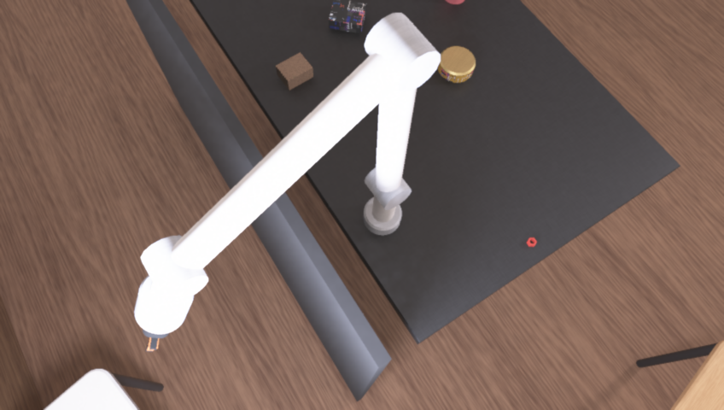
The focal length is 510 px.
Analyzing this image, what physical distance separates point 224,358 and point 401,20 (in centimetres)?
149.8

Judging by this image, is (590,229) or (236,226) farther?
(590,229)

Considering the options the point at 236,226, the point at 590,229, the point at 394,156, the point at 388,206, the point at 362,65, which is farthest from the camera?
the point at 590,229

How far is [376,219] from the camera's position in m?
1.027

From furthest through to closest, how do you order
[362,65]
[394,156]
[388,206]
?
[388,206] > [394,156] > [362,65]

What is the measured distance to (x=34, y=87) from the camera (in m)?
2.166

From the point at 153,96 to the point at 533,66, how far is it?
1596 millimetres

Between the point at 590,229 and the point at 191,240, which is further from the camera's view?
the point at 590,229

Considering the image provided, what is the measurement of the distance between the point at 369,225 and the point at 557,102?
55.0cm

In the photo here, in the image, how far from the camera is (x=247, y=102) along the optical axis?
2.172 meters

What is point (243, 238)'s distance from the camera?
1.935m

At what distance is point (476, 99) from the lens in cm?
119.8

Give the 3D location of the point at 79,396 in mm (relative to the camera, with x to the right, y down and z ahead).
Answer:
(-702, 477, 1278)

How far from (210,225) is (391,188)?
0.356 metres

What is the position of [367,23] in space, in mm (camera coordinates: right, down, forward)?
(14, -451, 1276)

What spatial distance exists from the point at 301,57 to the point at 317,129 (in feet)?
2.162

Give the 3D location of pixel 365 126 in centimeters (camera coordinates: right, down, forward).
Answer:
(0.9, -17.6, 115.9)

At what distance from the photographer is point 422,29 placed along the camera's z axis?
127.4 cm

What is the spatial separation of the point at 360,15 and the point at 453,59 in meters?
0.252

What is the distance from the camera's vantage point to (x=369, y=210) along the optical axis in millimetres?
1042

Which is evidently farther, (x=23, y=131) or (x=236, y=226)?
(x=23, y=131)

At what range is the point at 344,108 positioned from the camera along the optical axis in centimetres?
57.6

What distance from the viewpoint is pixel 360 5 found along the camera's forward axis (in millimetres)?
1258
